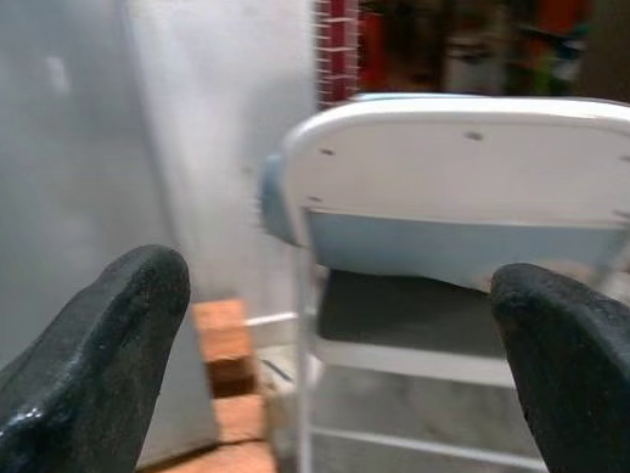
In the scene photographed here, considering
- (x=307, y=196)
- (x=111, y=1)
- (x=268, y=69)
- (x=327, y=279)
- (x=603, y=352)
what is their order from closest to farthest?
(x=603, y=352)
(x=111, y=1)
(x=307, y=196)
(x=327, y=279)
(x=268, y=69)

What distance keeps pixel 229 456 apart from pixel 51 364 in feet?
2.429

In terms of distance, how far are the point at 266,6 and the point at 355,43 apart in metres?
0.174

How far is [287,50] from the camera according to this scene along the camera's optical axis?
3.027ft

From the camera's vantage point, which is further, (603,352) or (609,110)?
(609,110)

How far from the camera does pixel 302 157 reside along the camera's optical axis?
0.527 metres

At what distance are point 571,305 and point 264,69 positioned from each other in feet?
3.015

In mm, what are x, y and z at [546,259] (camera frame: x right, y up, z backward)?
(270, -27, -584)

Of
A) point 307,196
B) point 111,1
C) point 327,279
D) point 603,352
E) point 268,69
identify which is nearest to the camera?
point 603,352

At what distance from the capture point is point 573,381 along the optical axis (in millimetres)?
77

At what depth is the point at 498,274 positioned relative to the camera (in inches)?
4.77

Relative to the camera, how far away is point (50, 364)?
59mm

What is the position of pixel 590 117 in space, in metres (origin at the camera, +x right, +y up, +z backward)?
(0.227, 0.098, -0.417)

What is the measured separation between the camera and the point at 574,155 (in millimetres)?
452

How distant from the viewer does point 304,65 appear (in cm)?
94.3

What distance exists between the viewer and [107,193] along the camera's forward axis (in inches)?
18.95

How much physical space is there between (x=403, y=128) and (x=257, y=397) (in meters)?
0.540

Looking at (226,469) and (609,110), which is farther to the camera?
(226,469)

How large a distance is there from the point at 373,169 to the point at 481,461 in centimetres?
67.0

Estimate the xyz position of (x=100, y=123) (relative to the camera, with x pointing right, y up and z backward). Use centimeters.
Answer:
(-19.9, 10.4, -45.1)

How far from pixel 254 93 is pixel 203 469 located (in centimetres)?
66.0

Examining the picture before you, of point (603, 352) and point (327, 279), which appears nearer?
point (603, 352)

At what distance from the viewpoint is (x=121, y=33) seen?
1.390 feet
